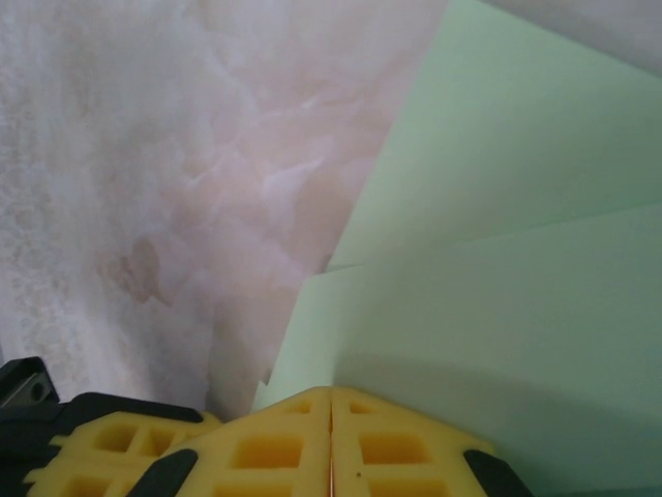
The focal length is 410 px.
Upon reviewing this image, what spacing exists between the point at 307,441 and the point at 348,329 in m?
0.028

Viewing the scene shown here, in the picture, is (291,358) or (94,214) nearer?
(291,358)

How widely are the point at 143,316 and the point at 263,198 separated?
0.328 ft

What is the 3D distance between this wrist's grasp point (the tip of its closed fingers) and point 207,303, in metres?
0.059

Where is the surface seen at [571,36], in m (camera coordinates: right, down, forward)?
(0.032, -0.029, 0.054)

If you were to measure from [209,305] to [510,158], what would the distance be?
0.332 ft

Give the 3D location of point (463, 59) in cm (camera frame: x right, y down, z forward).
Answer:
(2.1, -3.1, 6.4)

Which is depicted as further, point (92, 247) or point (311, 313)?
point (92, 247)

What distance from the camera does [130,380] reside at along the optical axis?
0.196 meters

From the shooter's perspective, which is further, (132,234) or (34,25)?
(34,25)

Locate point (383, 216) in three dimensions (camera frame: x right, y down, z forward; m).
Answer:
(0.010, -0.007, 0.080)

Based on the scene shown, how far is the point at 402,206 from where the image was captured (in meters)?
0.076

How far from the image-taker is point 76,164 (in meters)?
0.194

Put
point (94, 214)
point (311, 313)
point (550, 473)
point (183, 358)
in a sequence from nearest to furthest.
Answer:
point (550, 473), point (311, 313), point (183, 358), point (94, 214)

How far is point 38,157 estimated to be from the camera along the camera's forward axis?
0.234m

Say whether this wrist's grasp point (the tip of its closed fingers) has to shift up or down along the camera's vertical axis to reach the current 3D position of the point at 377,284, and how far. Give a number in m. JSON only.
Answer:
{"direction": "up", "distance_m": 0.029}

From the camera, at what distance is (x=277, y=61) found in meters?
0.092

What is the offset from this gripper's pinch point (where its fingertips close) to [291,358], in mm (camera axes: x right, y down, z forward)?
(-11, -8, 13)

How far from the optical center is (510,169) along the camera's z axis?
6.2cm

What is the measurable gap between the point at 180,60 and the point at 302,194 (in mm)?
61

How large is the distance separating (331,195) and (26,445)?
10.4 cm

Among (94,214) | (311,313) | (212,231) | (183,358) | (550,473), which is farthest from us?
(94,214)

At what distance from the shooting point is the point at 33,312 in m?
0.327

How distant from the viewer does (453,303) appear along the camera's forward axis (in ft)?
0.230

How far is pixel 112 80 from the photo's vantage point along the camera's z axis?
0.150 meters

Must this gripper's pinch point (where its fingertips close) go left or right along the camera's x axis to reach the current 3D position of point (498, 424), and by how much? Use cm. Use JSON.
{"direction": "right", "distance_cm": 2.7}

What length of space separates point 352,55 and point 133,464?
4.42 inches
